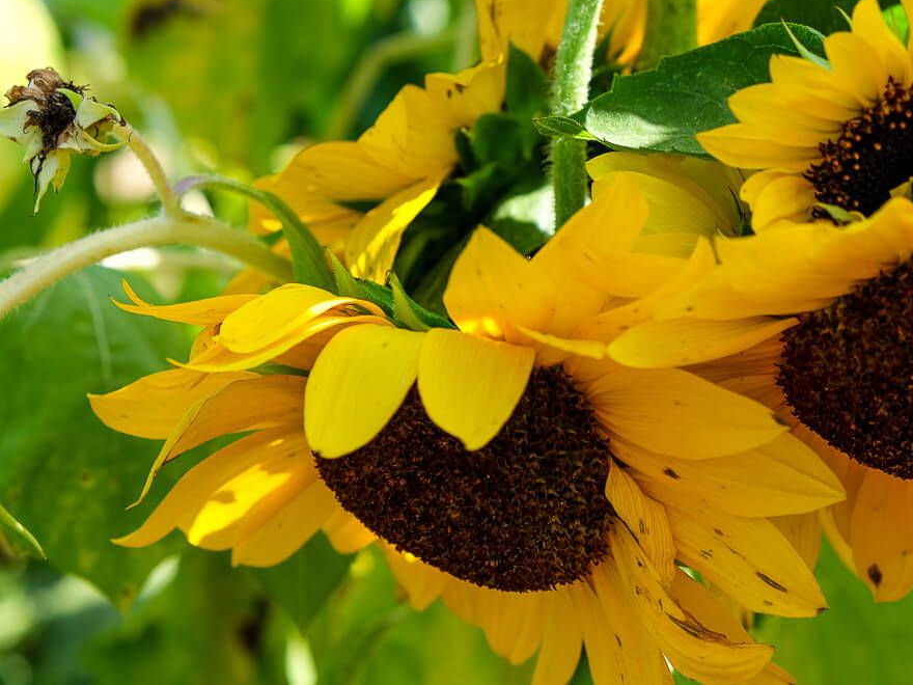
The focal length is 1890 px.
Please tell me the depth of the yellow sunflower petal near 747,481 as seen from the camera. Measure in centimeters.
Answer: About 54.0 centimeters
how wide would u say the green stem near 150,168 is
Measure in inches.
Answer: About 0.2 inches
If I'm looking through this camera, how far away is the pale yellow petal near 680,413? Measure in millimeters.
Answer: About 534 millimeters
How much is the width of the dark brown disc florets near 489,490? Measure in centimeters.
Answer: About 8.3 centimeters
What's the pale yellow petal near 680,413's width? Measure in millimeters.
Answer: About 24 millimeters
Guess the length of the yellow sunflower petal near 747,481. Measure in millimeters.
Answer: About 61 millimeters
